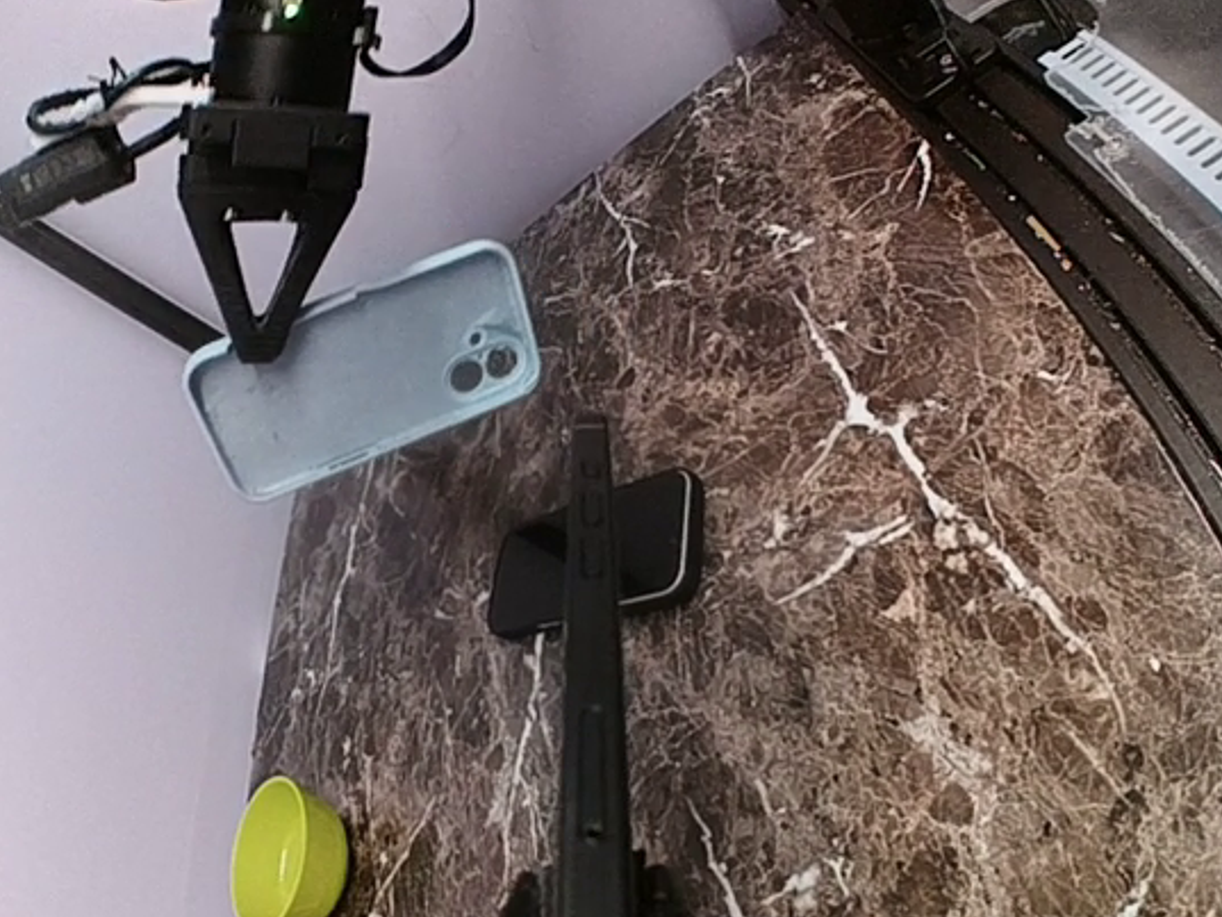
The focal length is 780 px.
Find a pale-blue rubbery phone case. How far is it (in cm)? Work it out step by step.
Position in the image: (381, 362)
Edge pixels: (208, 434), (527, 307)
Apparent size = √((527 − 208)² + (434 − 307)²) = 343 px
Real size ≈ 15.0 cm
Distance = focal length × real size ÷ apparent size = 780 × 15.0 ÷ 343 = 34.1 cm
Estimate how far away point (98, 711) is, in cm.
58.6
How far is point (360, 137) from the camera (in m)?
0.238
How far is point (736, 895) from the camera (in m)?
0.285
